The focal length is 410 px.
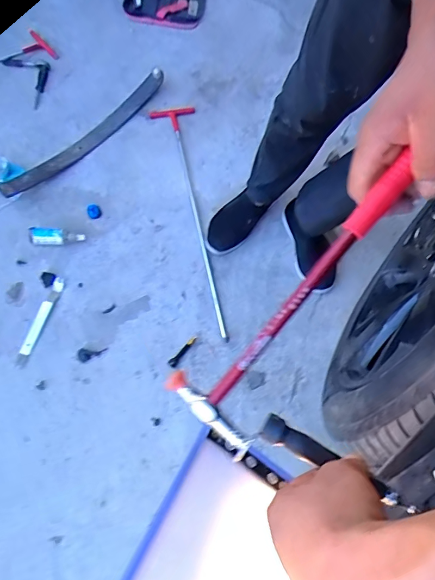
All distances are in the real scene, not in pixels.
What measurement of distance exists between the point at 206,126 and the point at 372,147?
1.05 metres

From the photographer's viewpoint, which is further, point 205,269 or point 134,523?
point 205,269

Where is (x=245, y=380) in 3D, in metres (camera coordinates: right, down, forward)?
(0.065, 0.210, 0.928)

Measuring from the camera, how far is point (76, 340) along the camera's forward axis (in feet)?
3.13

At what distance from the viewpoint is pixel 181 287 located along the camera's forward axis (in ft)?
3.31

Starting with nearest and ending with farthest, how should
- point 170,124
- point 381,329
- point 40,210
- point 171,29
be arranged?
1. point 381,329
2. point 40,210
3. point 170,124
4. point 171,29

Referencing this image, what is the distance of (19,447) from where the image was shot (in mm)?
875

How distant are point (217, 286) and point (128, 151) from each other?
0.47 m

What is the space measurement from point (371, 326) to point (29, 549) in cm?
80.6

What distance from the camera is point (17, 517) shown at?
0.82 m

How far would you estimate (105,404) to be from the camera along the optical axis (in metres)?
0.92

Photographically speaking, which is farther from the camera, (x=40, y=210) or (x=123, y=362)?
(x=40, y=210)

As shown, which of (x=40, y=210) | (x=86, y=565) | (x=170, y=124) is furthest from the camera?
(x=170, y=124)

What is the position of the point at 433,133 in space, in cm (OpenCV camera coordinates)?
(14.6, -10.6, 27.4)

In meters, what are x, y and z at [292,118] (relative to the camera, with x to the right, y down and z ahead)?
(0.135, -0.310, 0.735)

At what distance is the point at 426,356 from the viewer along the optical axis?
1.426 ft

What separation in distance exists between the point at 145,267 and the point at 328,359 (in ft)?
1.66

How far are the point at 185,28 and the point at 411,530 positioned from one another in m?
1.77

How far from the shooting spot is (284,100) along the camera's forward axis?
0.75m

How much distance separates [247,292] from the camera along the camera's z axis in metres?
1.04

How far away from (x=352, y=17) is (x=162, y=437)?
2.665 ft

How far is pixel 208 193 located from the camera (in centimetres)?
114.6

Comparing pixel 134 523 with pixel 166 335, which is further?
pixel 166 335
